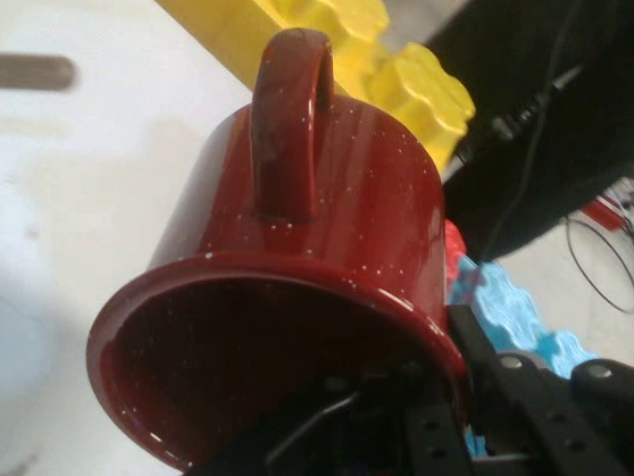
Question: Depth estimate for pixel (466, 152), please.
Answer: About 0.995 m from the camera.

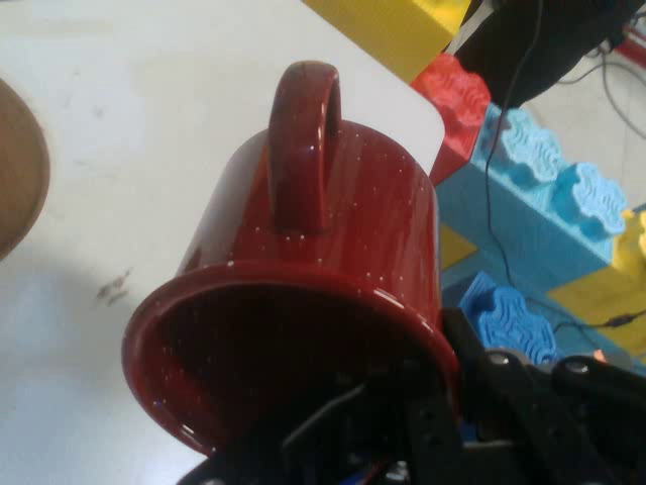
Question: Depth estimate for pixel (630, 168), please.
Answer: About 1.770 m from the camera.

